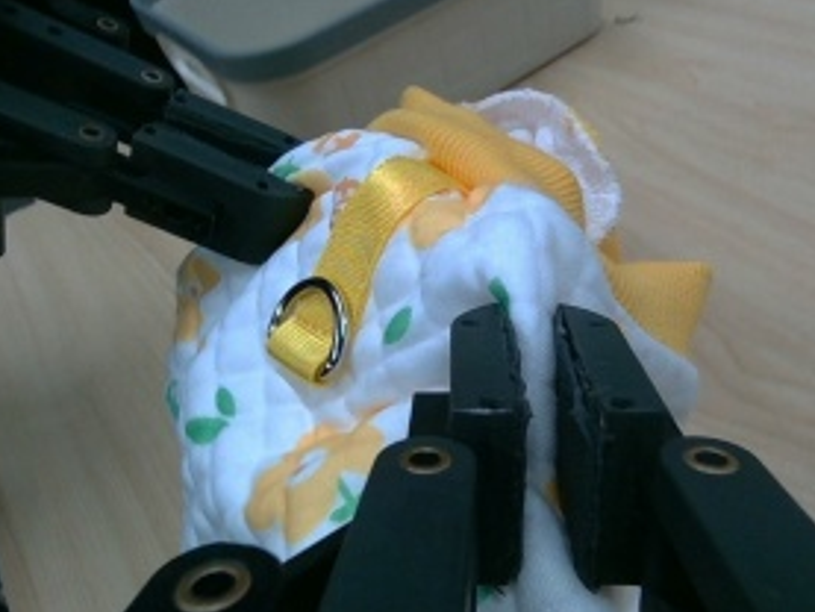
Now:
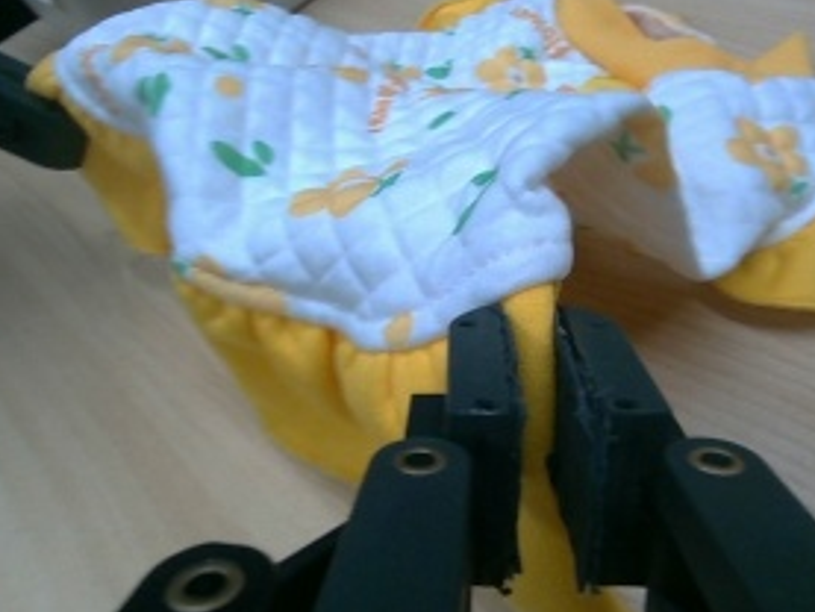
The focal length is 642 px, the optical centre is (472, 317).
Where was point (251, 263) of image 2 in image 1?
hidden
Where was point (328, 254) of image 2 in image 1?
hidden
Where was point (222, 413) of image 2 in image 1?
hidden
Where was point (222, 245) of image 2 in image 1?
hidden
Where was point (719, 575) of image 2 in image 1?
on the gripper
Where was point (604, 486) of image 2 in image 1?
on the gripper
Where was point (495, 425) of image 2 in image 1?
on the gripper
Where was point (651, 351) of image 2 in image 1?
out of view
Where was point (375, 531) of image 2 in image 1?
on the gripper
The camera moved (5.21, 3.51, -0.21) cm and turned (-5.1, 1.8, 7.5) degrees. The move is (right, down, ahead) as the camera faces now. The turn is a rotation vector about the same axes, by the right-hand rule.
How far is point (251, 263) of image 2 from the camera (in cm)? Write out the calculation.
In image 1: hidden, so can't triangulate
Estimated depth ≈ 15.0 cm
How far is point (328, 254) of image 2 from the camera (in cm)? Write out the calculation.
In image 1: hidden, so can't triangulate
Estimated depth ≈ 13.9 cm
